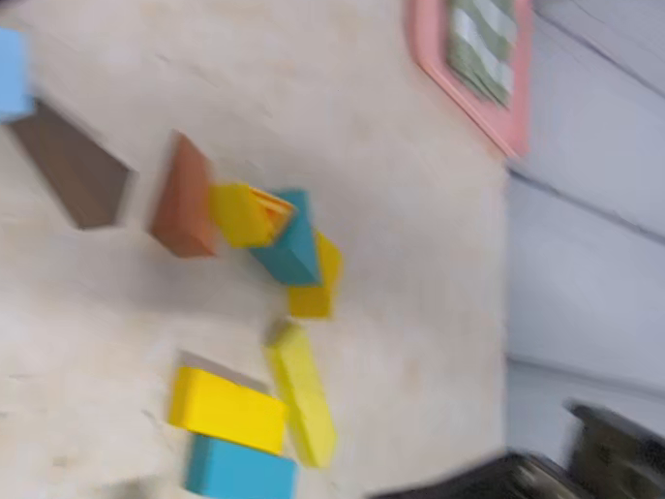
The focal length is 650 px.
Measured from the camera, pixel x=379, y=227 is 56.7 centimeters away.
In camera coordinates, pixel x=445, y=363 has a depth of 68.1 centimeters.
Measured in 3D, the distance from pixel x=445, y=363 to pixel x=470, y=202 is 17.5 centimeters.
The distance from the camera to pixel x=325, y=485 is 47.7 centimeters.
